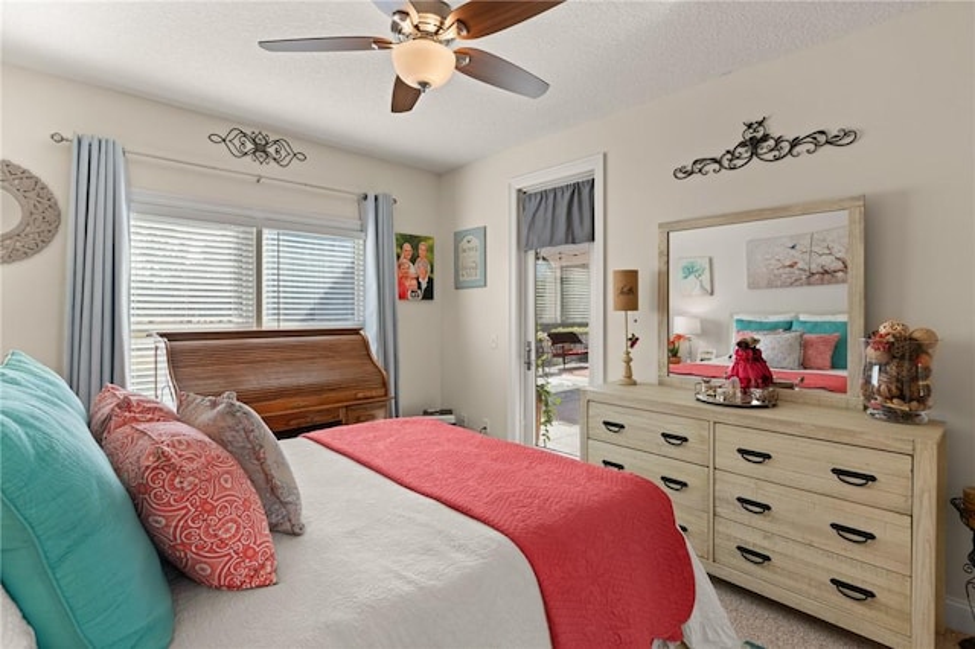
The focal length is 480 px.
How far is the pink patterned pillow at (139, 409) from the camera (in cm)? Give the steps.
Endpoints: (93, 436), (173, 410)
Actual size: about 23.6 cm
Apparent size = sqrt((173 - 93)^2 + (436 - 410)^2) = 84 px
Distance from the camera = focal length * actual size / apparent size = 480 * 23.6 / 84 = 134.9 cm
